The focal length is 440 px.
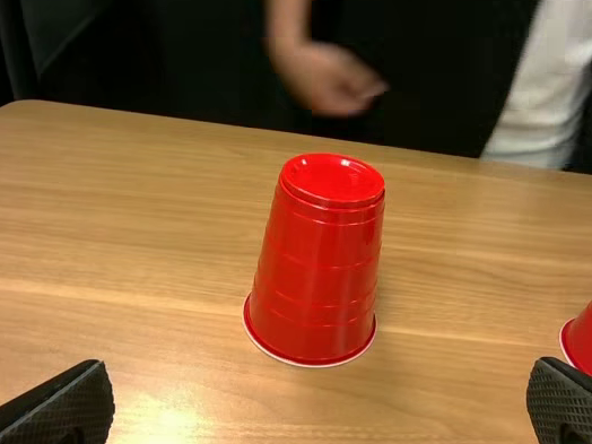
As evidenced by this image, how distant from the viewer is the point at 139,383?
9.97 inches

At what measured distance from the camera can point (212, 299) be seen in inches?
12.49

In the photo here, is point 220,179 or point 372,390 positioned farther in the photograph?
point 220,179

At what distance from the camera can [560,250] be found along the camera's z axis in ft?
1.40

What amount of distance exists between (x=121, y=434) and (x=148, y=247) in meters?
0.16

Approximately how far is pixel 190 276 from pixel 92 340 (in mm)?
83

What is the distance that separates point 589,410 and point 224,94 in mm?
615

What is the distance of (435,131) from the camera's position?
62.0 cm

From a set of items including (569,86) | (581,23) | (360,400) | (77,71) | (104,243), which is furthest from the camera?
(77,71)

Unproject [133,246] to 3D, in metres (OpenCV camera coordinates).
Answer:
(-0.130, 0.020, 0.360)

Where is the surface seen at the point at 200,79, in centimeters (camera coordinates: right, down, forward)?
(-13.1, -19.6, 61.9)

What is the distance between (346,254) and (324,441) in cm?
10.1

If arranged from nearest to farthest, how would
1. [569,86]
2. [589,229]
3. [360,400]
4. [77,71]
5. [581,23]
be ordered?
1. [360,400]
2. [589,229]
3. [581,23]
4. [569,86]
5. [77,71]

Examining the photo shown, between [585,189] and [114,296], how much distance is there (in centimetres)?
57.5

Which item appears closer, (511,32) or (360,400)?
(360,400)

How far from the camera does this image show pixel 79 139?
0.51 m

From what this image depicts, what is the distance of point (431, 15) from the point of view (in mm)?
551

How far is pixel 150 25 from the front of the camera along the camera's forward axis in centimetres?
59.2

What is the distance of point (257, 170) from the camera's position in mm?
499

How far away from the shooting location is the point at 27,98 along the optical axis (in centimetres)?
63.3

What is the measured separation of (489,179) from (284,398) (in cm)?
42.2

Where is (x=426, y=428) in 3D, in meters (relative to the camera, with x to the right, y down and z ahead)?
(0.075, 0.119, 0.246)
